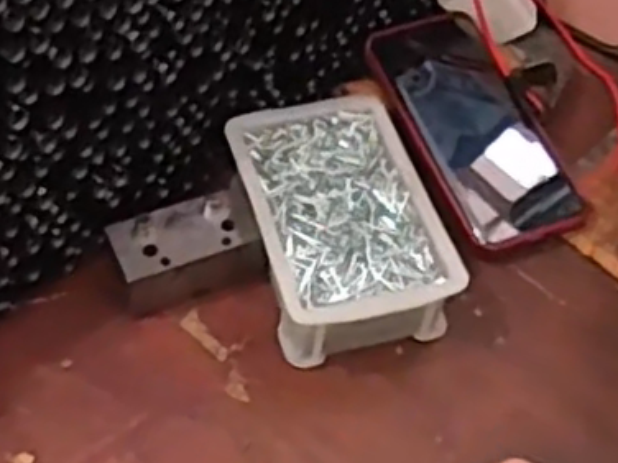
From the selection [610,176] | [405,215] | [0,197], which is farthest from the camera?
[610,176]

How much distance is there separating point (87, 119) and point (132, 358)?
0.129 meters

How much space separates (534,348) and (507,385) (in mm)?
31

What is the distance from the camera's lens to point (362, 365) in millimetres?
534

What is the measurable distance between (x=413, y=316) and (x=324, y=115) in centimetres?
13.1

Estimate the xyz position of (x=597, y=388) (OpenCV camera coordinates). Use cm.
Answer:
(15.6, 8.5, 53.7)

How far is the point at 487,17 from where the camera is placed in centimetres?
64.6

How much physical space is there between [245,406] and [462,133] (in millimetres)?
616

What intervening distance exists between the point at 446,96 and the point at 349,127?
1.623 ft

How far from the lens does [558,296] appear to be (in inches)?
22.34

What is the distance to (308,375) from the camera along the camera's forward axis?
52.7 centimetres

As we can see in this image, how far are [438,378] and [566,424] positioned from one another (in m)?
0.070

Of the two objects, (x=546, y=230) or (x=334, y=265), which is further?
(x=546, y=230)

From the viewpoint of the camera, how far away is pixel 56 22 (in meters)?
0.460

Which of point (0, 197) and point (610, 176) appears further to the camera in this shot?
point (610, 176)

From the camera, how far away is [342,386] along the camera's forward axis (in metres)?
0.525

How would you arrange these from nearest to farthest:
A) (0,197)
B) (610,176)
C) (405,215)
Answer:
1. (0,197)
2. (405,215)
3. (610,176)

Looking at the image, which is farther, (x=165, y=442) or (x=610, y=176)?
(x=610, y=176)

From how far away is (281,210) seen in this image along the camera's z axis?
53.3 centimetres

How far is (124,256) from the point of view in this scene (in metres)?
0.525

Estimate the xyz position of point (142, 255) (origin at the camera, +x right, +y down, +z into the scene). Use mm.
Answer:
(-89, 13, 526)

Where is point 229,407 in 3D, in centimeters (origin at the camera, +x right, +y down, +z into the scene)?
(-4.1, 9.1, 51.2)

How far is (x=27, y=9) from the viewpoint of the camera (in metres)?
0.446
